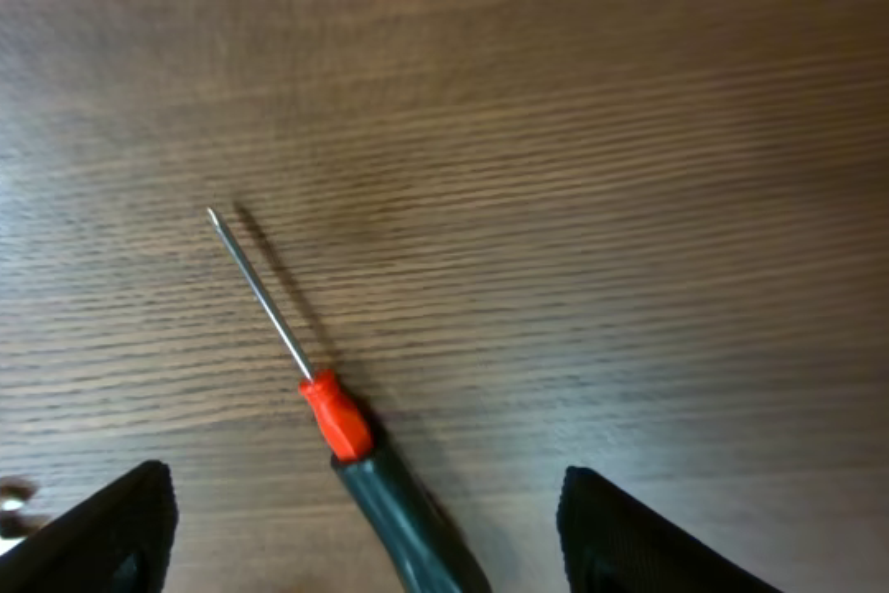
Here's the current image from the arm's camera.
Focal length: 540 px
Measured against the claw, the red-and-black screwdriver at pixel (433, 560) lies right.
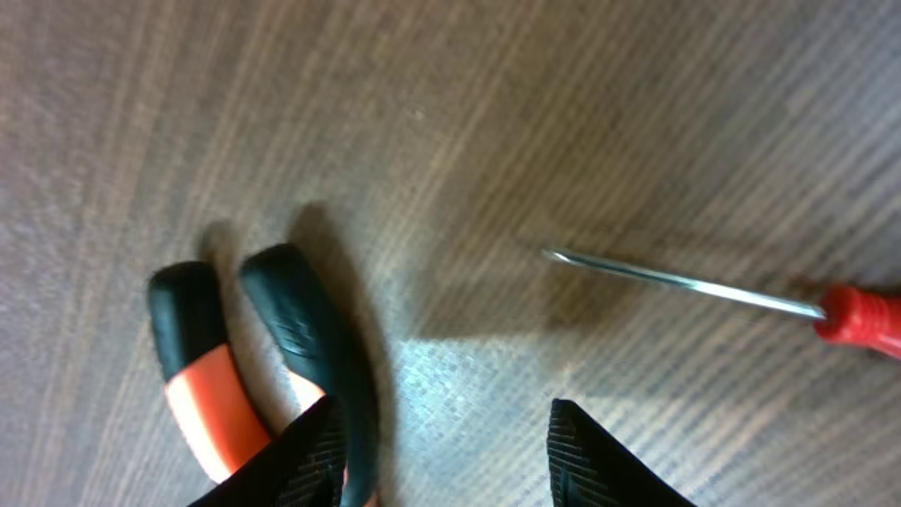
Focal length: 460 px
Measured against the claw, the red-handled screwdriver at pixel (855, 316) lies right.
